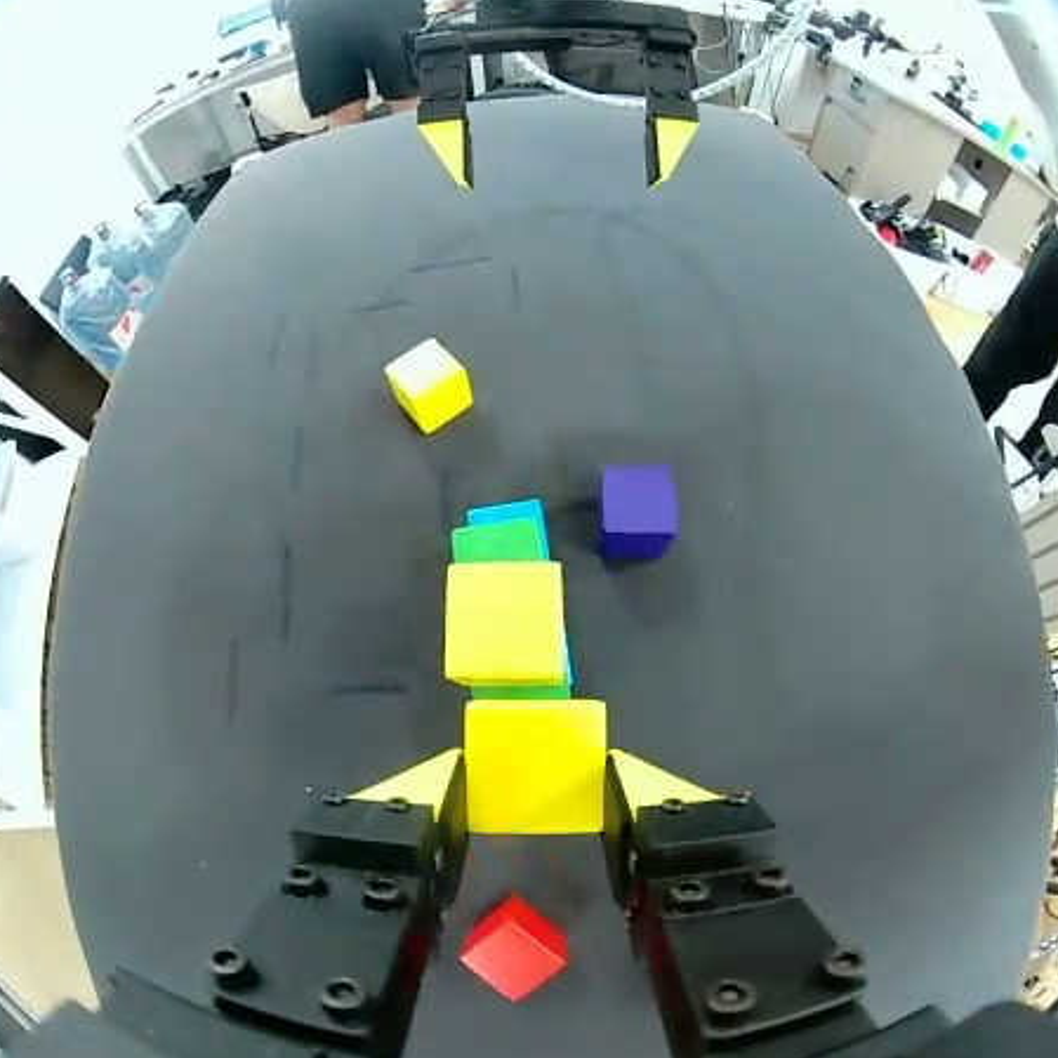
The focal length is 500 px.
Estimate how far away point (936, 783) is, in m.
0.18
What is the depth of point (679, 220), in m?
0.30
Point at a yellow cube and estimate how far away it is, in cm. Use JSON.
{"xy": [536, 752], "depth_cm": 10.3}
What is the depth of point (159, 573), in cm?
23.1
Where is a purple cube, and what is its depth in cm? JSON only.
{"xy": [639, 498], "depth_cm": 19.9}
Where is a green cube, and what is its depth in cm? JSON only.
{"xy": [514, 540], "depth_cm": 16.5}
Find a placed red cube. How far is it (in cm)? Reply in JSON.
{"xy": [514, 948], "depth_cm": 14.9}
